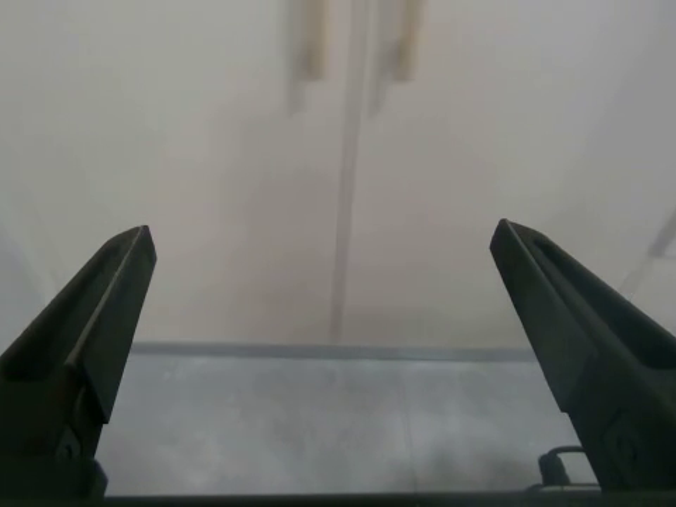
The point at (307, 369) has a depth from the camera of 32 inches.
The double cabinet doors at (349, 141) has a depth from the camera of 19 inches.
The point at (624, 255) has a depth from the camera of 24 inches.
The point at (19, 52) has a depth from the camera of 16 inches.
